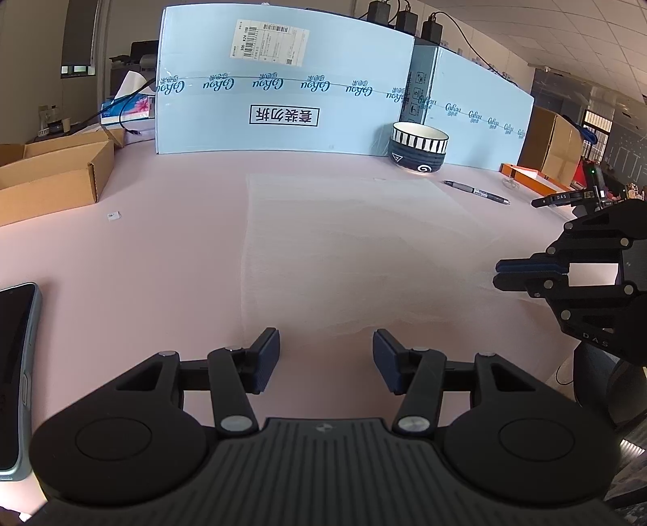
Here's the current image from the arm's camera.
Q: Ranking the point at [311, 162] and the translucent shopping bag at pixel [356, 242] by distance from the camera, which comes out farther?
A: The point at [311, 162].
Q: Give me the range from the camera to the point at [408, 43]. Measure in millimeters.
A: Approx. 469 mm.
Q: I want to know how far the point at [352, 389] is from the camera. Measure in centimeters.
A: Approx. 15.3 cm.
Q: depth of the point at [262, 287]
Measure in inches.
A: Approx. 8.3 in.
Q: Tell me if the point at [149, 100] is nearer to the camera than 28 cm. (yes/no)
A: No.
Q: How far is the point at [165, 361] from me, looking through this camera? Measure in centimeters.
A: Approx. 8.4 cm.
